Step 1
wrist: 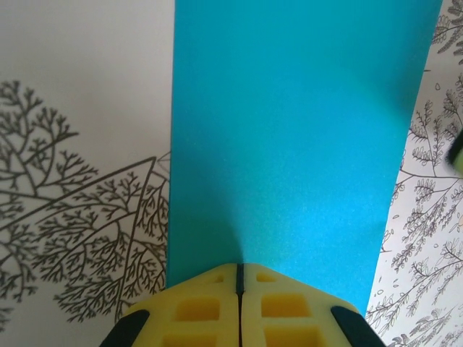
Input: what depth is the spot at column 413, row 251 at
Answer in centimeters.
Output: 15.4 cm.
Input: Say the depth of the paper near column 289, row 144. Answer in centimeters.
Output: 8.9 cm.
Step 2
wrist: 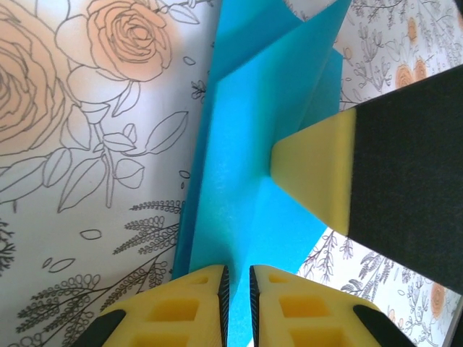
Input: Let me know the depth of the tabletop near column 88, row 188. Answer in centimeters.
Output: 7.9 cm.
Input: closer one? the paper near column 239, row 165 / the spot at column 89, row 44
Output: The spot at column 89, row 44.
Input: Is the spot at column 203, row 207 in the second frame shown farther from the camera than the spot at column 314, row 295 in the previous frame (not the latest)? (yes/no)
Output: Yes.
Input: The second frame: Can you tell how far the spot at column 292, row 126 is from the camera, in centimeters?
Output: 12.6 cm.
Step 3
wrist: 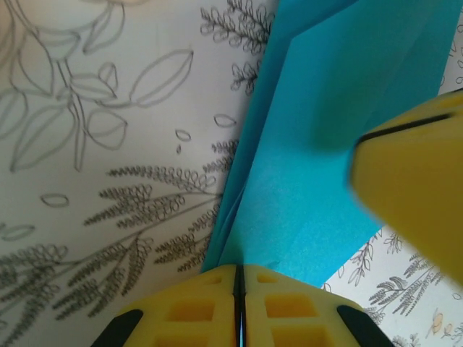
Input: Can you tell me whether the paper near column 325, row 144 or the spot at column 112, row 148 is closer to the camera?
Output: The spot at column 112, row 148.
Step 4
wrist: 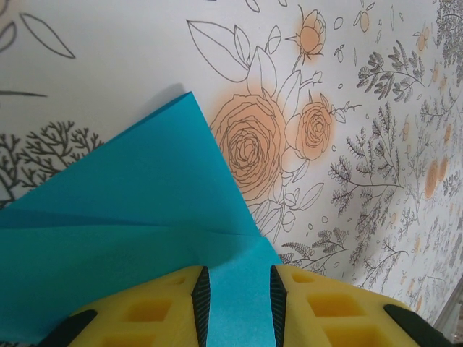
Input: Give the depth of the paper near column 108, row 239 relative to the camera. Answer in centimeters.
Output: 7.0 cm.
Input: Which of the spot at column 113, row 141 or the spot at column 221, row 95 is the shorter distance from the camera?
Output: The spot at column 113, row 141.
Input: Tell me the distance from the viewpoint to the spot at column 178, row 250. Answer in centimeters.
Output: 8.4 cm.
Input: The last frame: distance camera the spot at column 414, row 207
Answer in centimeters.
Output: 25.3 cm.
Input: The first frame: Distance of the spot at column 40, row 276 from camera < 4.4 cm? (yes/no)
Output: No.
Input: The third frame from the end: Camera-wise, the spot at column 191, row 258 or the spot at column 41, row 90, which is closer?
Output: The spot at column 41, row 90.
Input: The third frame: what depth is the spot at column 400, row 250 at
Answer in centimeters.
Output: 14.0 cm.
